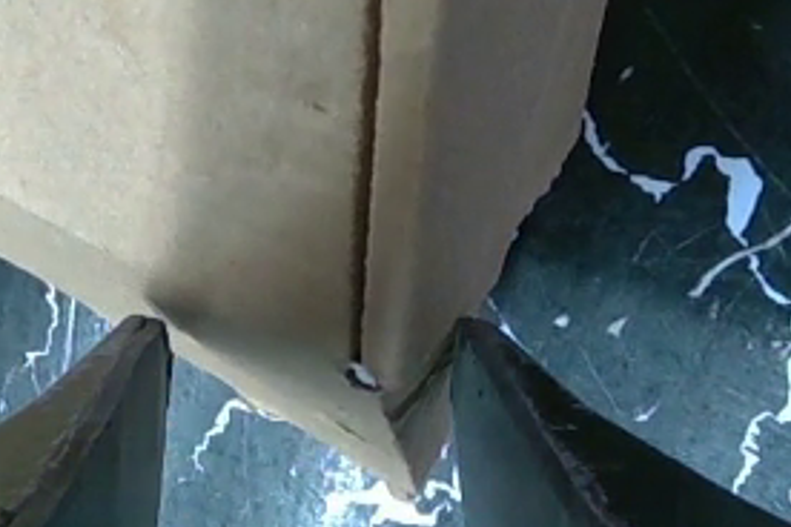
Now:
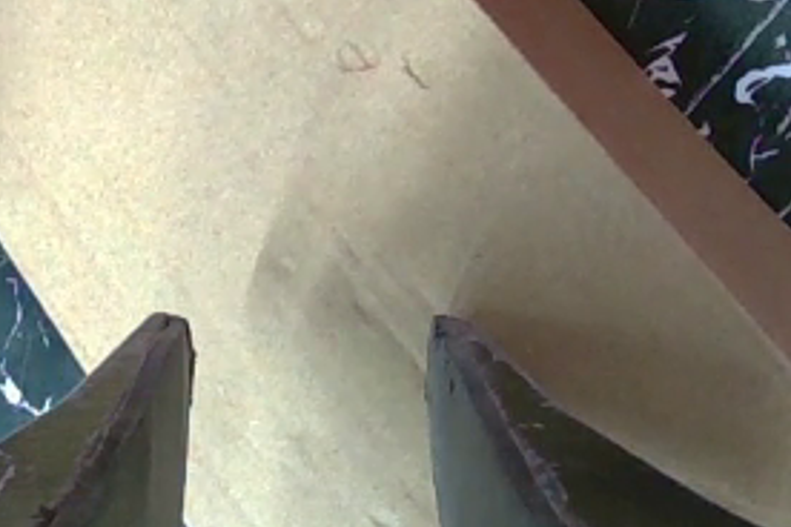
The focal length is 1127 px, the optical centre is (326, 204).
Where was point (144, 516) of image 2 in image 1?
on the gripper
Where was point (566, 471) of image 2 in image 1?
on the gripper
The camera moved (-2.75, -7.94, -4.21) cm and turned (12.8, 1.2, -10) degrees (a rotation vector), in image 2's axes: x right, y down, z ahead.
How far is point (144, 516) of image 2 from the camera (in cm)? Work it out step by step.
Match in image 1: it moves with the camera, so can't triangulate
Depth ≈ 10.6 cm
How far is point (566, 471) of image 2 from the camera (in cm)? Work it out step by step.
Match in image 1: it moves with the camera, so can't triangulate
Depth ≈ 9.2 cm
